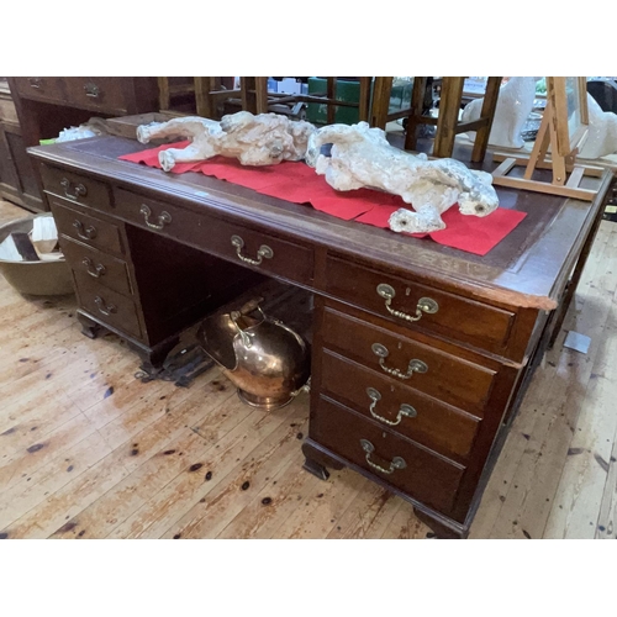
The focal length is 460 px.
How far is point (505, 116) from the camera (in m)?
1.565
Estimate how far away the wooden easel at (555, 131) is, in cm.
117.2
